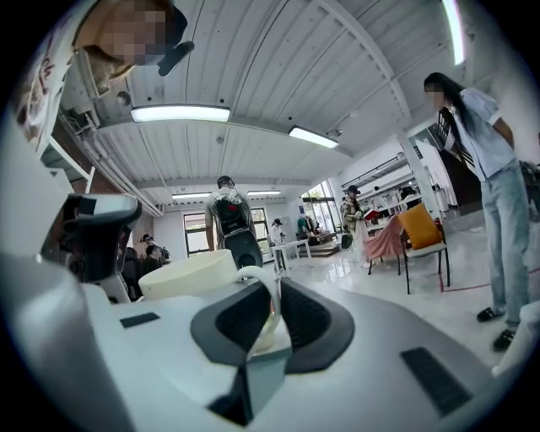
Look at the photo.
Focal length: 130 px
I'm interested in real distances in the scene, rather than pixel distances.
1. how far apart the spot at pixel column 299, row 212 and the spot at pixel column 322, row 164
8.9 ft
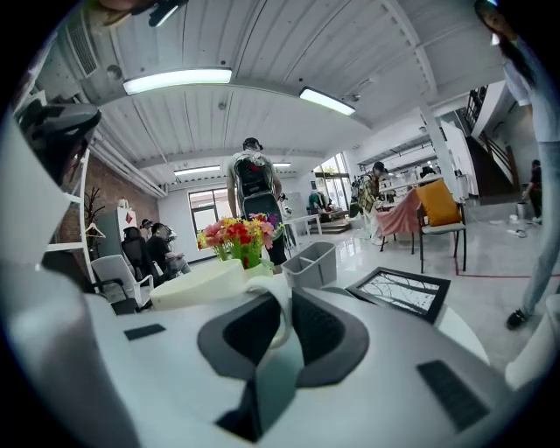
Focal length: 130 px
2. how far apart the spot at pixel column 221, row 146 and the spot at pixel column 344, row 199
17.7 ft
